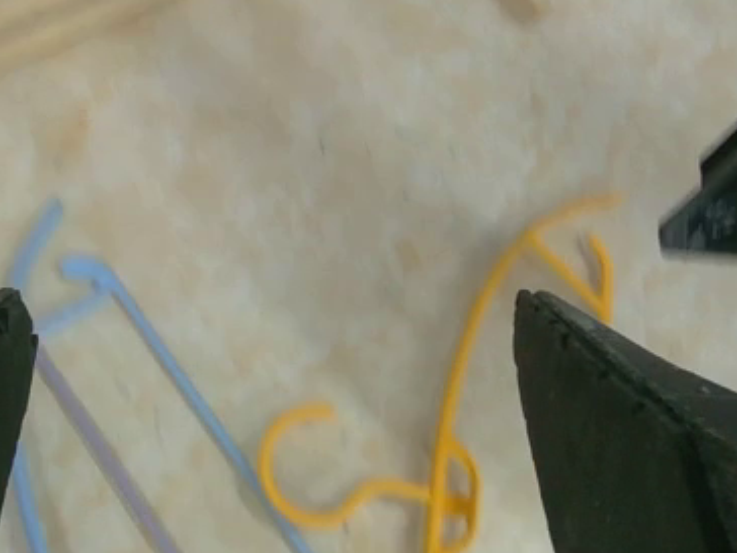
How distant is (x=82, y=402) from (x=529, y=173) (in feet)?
0.97

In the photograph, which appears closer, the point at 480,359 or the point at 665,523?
the point at 665,523

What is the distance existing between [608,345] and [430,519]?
13.86 inches

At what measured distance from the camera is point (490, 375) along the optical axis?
1.622ft

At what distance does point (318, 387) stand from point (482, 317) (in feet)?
0.34

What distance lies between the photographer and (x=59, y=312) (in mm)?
446

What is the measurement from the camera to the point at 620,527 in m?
0.11

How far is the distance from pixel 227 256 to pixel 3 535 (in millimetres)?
180

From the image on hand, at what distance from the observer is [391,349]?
1.596 feet

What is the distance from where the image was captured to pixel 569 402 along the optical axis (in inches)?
4.96

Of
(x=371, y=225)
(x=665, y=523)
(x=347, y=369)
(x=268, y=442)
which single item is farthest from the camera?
(x=371, y=225)

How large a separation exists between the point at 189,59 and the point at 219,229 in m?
0.11

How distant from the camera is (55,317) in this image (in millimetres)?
446

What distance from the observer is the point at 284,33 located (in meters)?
0.54

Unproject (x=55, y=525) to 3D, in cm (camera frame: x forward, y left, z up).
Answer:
(41.4, 15.0, -11.9)

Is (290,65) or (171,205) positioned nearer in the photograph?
(171,205)

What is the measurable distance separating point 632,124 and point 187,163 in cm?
28.8

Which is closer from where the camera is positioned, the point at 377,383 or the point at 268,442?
the point at 268,442

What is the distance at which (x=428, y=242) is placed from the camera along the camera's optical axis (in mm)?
514

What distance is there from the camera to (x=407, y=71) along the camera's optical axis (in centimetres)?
55.3

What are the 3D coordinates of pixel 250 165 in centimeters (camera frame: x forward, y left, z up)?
(50.4, 7.0, 6.5)

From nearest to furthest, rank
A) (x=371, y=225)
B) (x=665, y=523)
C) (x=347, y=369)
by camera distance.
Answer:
(x=665, y=523)
(x=347, y=369)
(x=371, y=225)

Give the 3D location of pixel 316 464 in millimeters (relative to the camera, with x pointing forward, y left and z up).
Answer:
(455, 28, -95)
